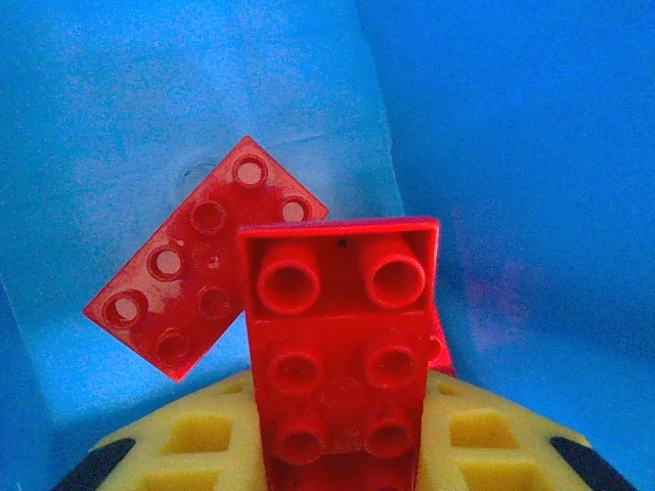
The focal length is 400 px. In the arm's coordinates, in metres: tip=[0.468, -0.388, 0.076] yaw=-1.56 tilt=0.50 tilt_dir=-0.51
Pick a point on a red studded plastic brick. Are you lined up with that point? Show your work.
Red studded plastic brick: at (343, 338)
Going straight down, the gripper lands at: (338, 397)
Error right in the image ≈ -0.006 m
Error up in the image ≈ 0.020 m
Image right, in the arm's axes = (cos(yaw), sin(yaw)) = (cos(-1.56), sin(-1.56)) = (0.011, -1.000)
Image up, in the arm's axes = (-sin(yaw), cos(yaw)) = (1.000, 0.011)
Move = error right × image right + error up × image up = -0.006 × (0.011, -1.000) + 0.020 × (1.000, 0.011) = (0.020, 0.006) m
Goal = tip + move = (0.468, -0.388) + (0.020, 0.006) = (0.488, -0.382) m
Length of the move = √(0.020² + 0.006²) = 0.021 m
Lined up (within 0.02 m)? 0.021 ≥ 0.02, so no
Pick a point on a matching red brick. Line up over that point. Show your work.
Matching red brick: at (205, 270)
Going straight down, the gripper lands at: (338, 397)
Error right in the image ≈ -0.031 m
Error up in the image ≈ 0.028 m
Image right, in the arm's axes = (cos(yaw), sin(yaw)) = (cos(-1.56), sin(-1.56)) = (0.011, -1.000)
Image up, in the arm's axes = (-sin(yaw), cos(yaw)) = (1.000, 0.011)
Move = error right × image right + error up × image up = -0.031 × (0.011, -1.000) + 0.028 × (1.000, 0.011) = (0.028, 0.031) m
Goal = tip + move = (0.468, -0.388) + (0.028, 0.031) = (0.496, -0.357) m
Length of the move = √(0.028² + 0.031²) = 0.042 m
Lined up to begin with (within 0.02 m)? 0.042 ≥ 0.02, so no
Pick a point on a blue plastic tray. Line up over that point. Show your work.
Blue plastic tray: at (512, 154)
Going straight down, the gripper lands at: (338, 397)
Error right in the image ≈ 0.037 m
Error up in the image ≈ 0.055 m
Image right, in the arm's axes = (cos(yaw), sin(yaw)) = (cos(-1.56), sin(-1.56)) = (0.011, -1.000)
Image up, in the arm's axes = (-sin(yaw), cos(yaw)) = (1.000, 0.011)
Move = error right × image right + error up × image up = 0.037 × (0.011, -1.000) + 0.055 × (1.000, 0.011) = (0.055, -0.036) m
Goal = tip + move = (0.468, -0.388) + (0.055, -0.036) = (0.523, -0.424) m
Length of the move = √(0.055² + (-0.036)²) = 0.066 m
Lined up to begin with (within 0.02 m)? 0.066 ≥ 0.02, so no
